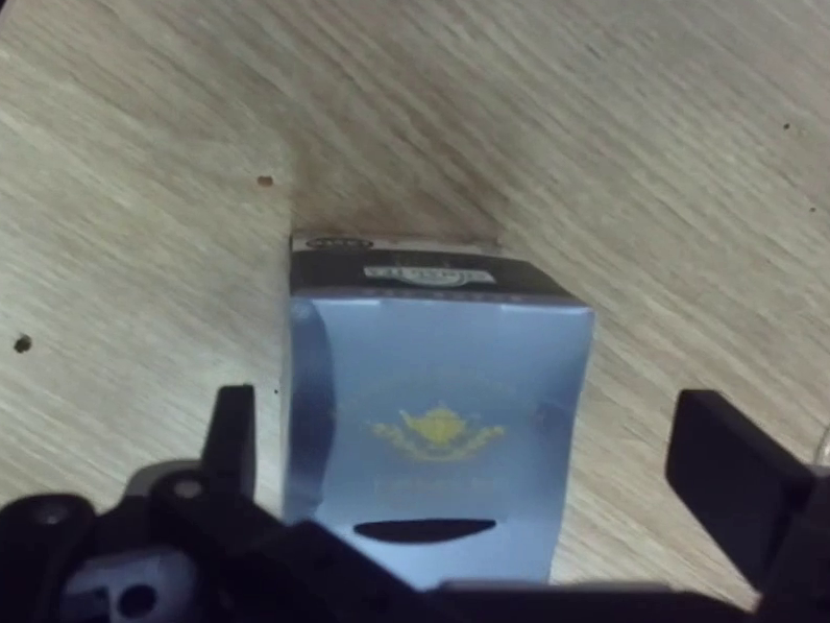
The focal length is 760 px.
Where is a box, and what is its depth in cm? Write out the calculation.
Pixel: (435, 380)
Edges: (289, 407), (574, 423)
Size in pixels = sqrt((574 - 289)^2 + (423 - 407)^2) = 285 px
Physical size ≈ 5.8 cm
Distance = focal length * physical size / size in pixels = 760 * 5.8 / 285 = 15.5 cm
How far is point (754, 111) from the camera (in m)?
0.221
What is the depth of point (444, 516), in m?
0.158
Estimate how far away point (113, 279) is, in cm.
23.2
